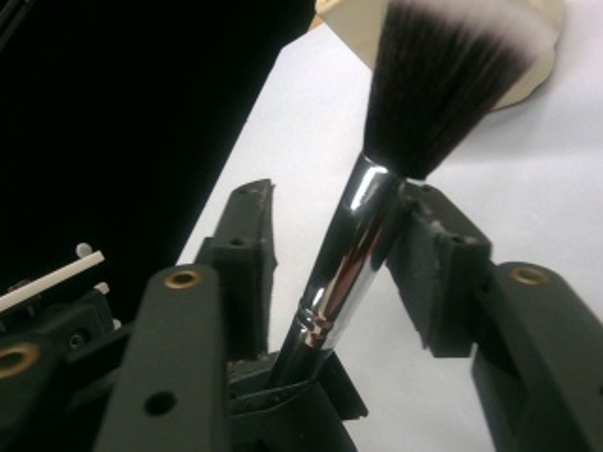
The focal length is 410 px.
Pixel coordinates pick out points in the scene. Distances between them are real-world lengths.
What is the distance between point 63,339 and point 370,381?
0.476 ft

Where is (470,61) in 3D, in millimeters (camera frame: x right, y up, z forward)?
(25, 24, 60)

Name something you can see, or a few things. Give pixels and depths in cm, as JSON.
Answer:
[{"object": "brush", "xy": [432, 96], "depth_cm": 6.6}]

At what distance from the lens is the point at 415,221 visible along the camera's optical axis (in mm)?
86

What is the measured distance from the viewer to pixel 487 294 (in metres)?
0.074

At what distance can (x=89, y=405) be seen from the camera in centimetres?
6.3

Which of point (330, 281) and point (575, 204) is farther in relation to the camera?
point (575, 204)

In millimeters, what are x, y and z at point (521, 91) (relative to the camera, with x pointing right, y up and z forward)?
(114, 70, 212)

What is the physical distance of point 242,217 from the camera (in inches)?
3.51

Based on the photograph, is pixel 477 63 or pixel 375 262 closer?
pixel 477 63

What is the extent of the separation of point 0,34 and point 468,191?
2.769 feet

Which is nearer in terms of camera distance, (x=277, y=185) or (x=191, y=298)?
(x=191, y=298)

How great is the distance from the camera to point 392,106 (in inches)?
2.79

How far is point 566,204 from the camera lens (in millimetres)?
178

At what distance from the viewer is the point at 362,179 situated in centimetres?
8.2

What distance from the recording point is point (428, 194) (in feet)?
0.308

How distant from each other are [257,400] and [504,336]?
0.061 m
